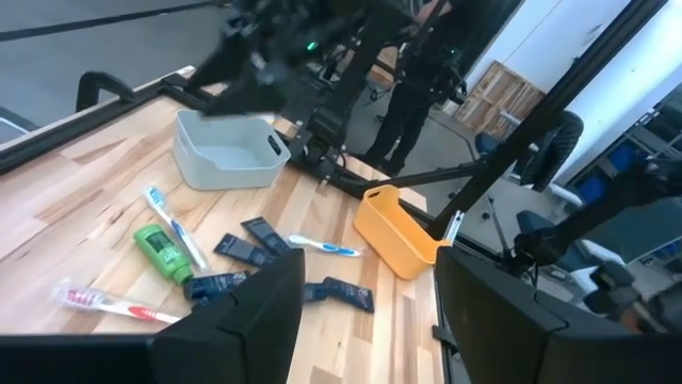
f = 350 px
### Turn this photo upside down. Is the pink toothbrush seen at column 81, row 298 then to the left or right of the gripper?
Right

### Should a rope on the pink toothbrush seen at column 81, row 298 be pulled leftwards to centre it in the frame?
No

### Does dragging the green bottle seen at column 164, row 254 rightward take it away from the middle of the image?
No

